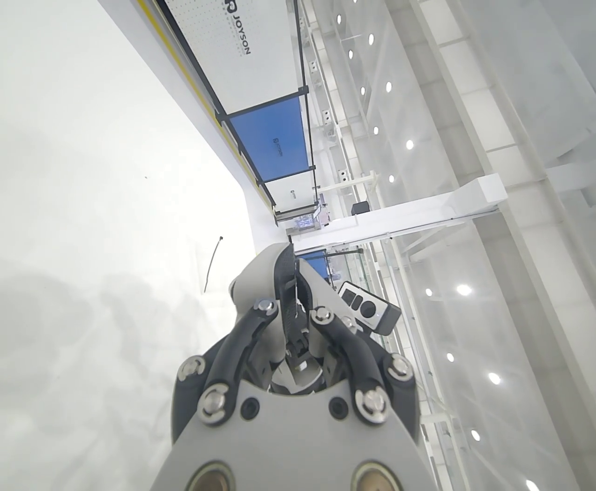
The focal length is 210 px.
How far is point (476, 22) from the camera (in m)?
2.490
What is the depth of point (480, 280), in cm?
280.1
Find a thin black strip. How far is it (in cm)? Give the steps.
Pixel: (303, 91)
Opposite edges: (218, 119), (308, 89)
Apparent span = √((308 − 218)² + (119 − 89)²) = 95 px
Actual span ≈ 76.5 cm
Distance = focal length × actual span / apparent span = 210 × 76.5 / 95 = 169.1 cm
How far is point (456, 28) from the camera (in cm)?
264.0
